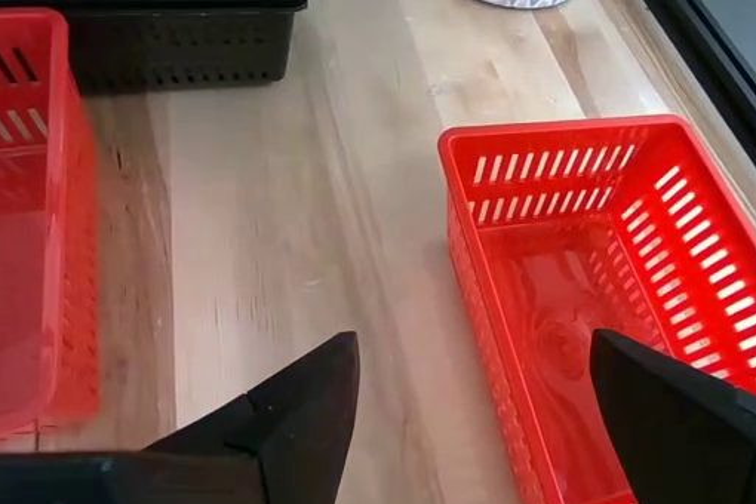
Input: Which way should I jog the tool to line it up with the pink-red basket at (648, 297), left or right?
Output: right
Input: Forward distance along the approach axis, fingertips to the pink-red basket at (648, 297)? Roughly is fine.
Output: 0.11 m
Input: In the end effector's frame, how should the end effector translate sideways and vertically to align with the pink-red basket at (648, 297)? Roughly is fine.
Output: right: 0.09 m / down: 0.04 m
